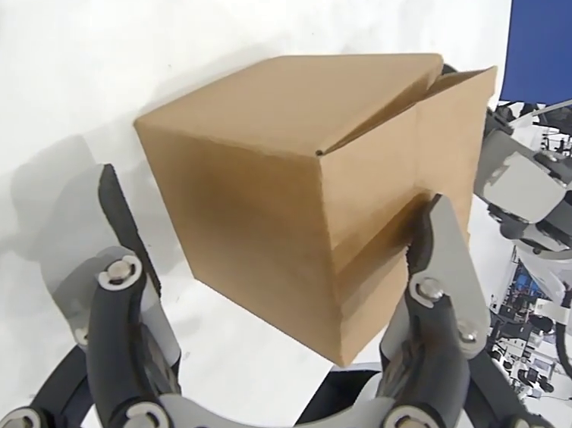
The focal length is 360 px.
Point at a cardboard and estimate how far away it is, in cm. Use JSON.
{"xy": [297, 172], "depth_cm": 8.6}
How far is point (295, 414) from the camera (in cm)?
28.0
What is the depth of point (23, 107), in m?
0.10
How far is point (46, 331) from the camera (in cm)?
12.3
